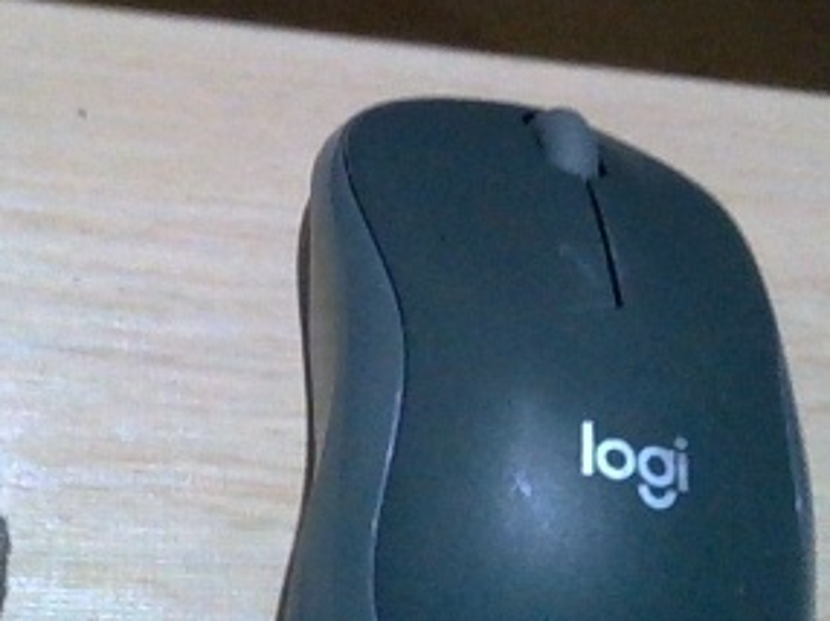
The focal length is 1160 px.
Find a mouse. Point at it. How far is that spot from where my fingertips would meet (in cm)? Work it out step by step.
Where the fingertips would meet: at (439, 444), depth ≈ 10.0 cm
Mouse: at (552, 491), depth ≈ 11.0 cm
Ahead = object depth − fingertip depth = 11.0 − 10.0 = 1.0 cm
Right of the fingertips ≈ 1.2 cm
Down from the fingertips ≈ 0.7 cm
Distance = √(ahead² + right² + down²) = √(1.0² + 1.2² + 0.7²) = 1.7 cm
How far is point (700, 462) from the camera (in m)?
0.116
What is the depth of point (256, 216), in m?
0.162
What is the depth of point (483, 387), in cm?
11.7
